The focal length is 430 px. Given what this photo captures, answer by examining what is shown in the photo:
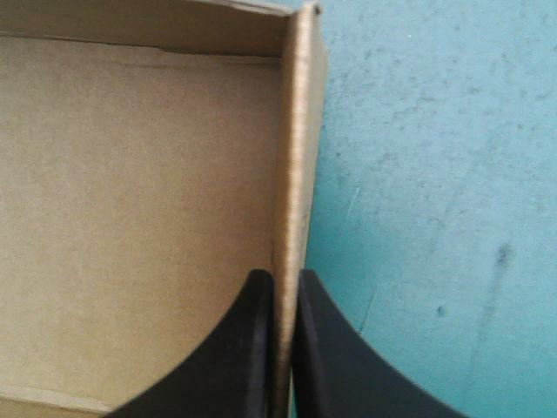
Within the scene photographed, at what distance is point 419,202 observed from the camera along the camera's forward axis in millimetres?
197

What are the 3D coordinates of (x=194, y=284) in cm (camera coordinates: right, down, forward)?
(-3.8, 4.4, 19.8)

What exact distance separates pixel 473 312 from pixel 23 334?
8.33 inches

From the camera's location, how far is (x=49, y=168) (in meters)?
0.197

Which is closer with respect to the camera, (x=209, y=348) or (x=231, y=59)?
(x=209, y=348)

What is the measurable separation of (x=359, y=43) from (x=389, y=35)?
1.3 cm

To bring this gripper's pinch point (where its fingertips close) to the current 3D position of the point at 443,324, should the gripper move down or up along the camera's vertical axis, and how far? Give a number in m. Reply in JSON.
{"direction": "down", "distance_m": 0.030}

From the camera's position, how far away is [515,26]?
0.190 m

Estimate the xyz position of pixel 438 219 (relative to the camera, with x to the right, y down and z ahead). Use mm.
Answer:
(73, 14, 197)

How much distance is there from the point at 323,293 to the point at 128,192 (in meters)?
0.122

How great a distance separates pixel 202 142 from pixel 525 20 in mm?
151

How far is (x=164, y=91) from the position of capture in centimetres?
18.9

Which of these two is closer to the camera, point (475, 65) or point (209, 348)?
point (209, 348)

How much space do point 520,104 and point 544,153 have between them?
0.96 inches

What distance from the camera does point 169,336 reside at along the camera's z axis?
0.201 meters

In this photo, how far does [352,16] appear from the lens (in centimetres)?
19.5

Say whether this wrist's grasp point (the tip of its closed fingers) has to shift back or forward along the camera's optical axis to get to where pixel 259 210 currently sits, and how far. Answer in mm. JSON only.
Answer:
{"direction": "forward", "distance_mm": 69}

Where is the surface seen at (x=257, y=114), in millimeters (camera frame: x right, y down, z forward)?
(-9, -32, 187)

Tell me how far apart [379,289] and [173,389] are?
0.149 meters

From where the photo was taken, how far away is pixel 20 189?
200 mm

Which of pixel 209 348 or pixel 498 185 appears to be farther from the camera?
pixel 498 185

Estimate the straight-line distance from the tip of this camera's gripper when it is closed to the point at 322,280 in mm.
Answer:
83

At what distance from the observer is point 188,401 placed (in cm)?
6.2

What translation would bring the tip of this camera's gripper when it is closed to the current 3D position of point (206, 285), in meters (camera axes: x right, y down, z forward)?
(-0.034, 0.012, 0.075)

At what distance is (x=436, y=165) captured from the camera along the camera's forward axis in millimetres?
195
